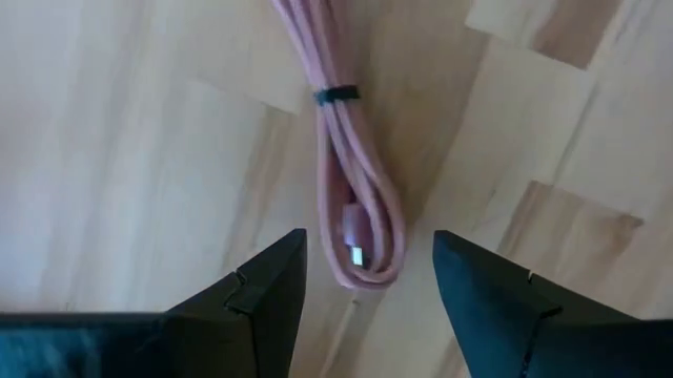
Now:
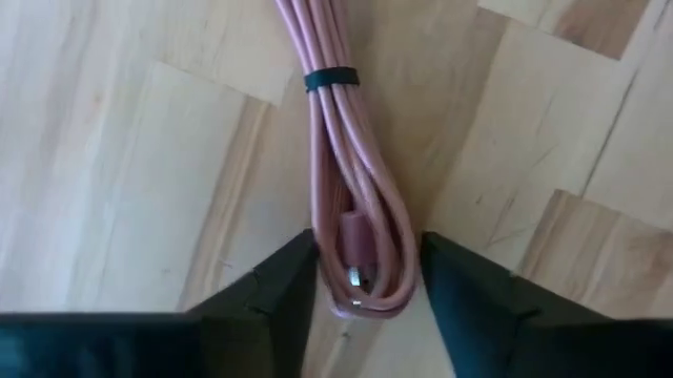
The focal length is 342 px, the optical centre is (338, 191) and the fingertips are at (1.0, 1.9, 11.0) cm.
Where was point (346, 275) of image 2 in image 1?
[349, 254]
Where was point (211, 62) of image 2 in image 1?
[238, 77]
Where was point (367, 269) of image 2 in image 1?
[366, 249]
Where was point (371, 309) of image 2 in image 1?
[369, 282]
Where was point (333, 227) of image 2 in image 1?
[337, 218]
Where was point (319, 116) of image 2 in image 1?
[325, 127]
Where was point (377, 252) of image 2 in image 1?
[372, 238]
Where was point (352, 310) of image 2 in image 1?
[355, 282]
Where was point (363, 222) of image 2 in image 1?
[362, 212]
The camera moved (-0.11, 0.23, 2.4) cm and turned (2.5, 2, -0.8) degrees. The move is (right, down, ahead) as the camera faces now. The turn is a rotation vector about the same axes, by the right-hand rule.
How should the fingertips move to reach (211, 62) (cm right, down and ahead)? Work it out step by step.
In image 1: (238, 77)
Lens distortion: small
With the camera's turn undone = (238, 77) rotated by (-2.5, -2, 0.8) degrees = (228, 91)
Shift in y = 91 - 62 = 29 px
Pixels from centre = 91 - 191 = -100 px
Depth = (focal length · move down - pixels from centre · move ahead) / shift = (342 · 0.23 - (-100) · 2.4) / 29 = (78.66 - (-240)) / 29 = 318.66 / 29 = 11.0 cm
Right of the camera = (x - centre x) · depth / focal length = (211 - 338) · 11.0 / 342 = -4.1 cm
Down from the camera = (y - centre y) · depth / focal length = (62 - 191) · 11.0 / 342 = -4.1 cm
From the fingertips = (right, down, depth) - fingertips = (-4.1, -4.1, 11.0) - (1.0, 1.9, 11.0) = (-5.1, -6.0, 0.0) cm
Between the fingers? no
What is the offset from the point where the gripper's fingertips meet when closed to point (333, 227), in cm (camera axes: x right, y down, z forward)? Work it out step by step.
In image 1: (337, 218)
Lens distortion: small
With the camera's turn undone = (337, 218) rotated by (-2.5, -2, 0.8) degrees = (325, 233)
Shift in x = 325 - 333 = -8 px, too small to triangulate
Depth ≈ 9.6 cm
Right of the camera = (x - centre x) · depth / focal length = (333 - 338) · 9.6 / 342 = -0.1 cm
Down from the camera = (y - centre y) · depth / focal length = (227 - 191) · 9.6 / 342 = 1.0 cm
From the fingertips = (right, down, depth) - fingertips = (-0.1, 1.0, 9.6) - (1.0, 1.9, 11.0) = (-1.1, -0.9, -1.4) cm
Between the fingers? maybe
